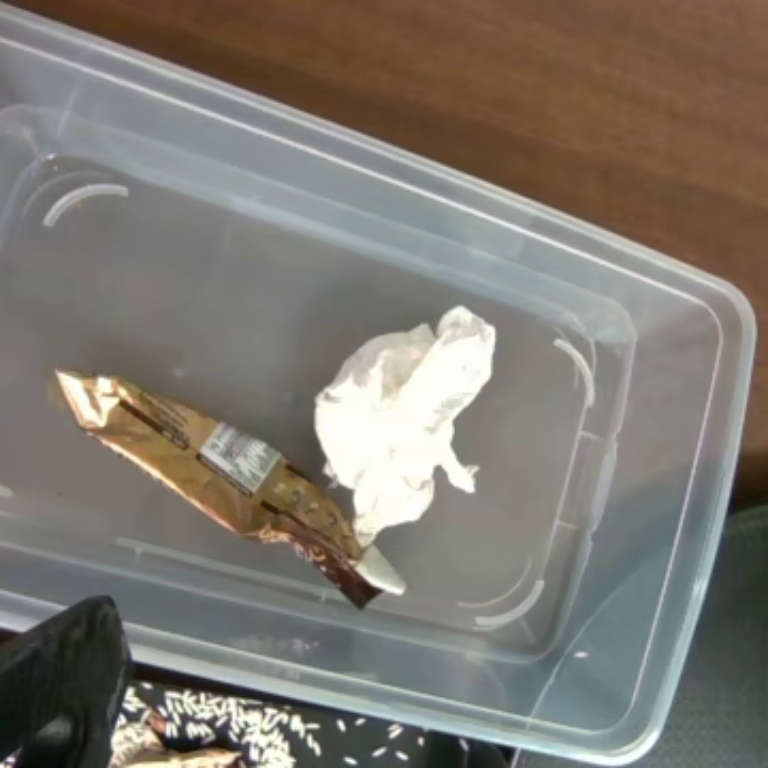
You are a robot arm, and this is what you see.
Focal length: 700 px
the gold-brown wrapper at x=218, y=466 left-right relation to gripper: left
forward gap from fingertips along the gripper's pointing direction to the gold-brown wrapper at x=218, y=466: 0.180 meters
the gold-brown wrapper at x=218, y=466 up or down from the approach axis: down
